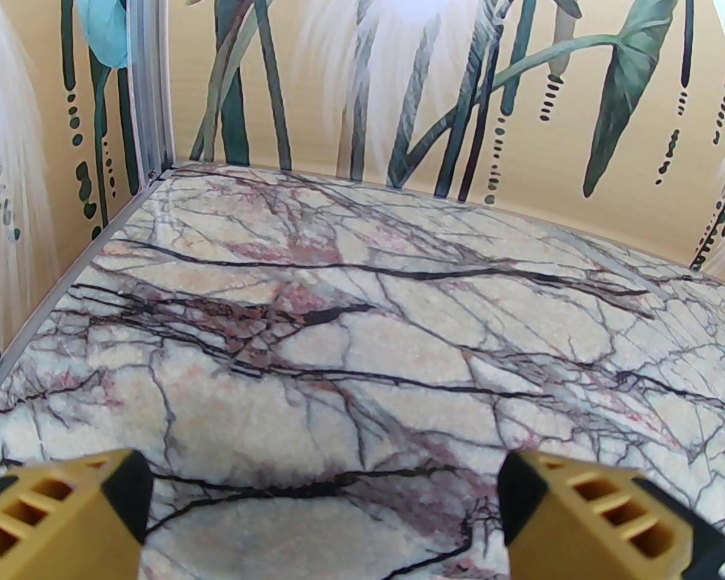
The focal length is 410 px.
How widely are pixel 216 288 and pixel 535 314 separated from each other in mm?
242

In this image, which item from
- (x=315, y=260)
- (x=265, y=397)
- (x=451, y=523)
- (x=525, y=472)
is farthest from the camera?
(x=315, y=260)

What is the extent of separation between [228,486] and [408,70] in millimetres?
387

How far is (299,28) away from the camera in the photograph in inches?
13.57

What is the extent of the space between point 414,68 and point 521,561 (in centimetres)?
40.6

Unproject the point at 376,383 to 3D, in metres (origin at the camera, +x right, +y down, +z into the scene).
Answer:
(0.009, 0.055, 0.234)

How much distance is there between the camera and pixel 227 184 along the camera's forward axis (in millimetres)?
375

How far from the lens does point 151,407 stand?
0.195m

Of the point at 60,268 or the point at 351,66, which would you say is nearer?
the point at 60,268

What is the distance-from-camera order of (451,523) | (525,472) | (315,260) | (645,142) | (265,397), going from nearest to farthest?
1. (525,472)
2. (451,523)
3. (265,397)
4. (315,260)
5. (645,142)

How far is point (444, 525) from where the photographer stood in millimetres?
174

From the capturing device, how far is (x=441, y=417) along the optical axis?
222 mm

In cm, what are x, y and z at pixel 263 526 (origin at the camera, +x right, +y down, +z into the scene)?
(-4.4, 11.2, 16.1)

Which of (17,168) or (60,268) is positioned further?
(60,268)

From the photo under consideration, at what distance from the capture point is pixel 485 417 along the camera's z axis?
225 mm

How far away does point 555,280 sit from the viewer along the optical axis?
33.6 centimetres

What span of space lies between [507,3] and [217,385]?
41.7cm

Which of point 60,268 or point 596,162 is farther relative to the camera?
point 596,162

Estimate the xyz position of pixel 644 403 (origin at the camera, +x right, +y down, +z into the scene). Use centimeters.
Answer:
(22.3, 8.9, 24.3)

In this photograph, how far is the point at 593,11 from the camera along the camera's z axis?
28.2 cm

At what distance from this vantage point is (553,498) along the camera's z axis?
69 millimetres

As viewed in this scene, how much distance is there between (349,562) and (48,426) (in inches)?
7.08

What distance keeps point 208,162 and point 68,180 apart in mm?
160
